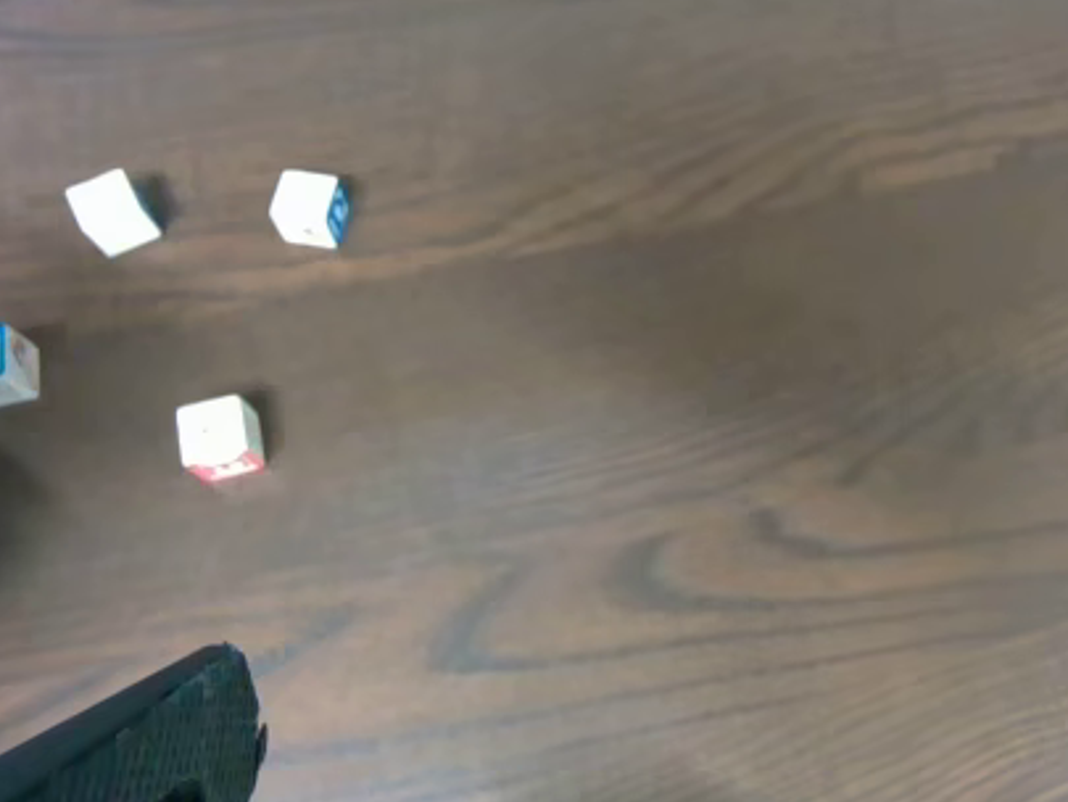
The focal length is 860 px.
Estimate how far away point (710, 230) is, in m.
0.52
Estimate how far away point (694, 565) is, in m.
0.44
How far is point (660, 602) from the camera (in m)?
0.43
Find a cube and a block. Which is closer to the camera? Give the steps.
Cube: pixel (222, 444), depth ~ 41.5 cm
Block: pixel (309, 201), depth ~ 47.0 cm
Comparison: 41.5 < 47.0
Answer: cube
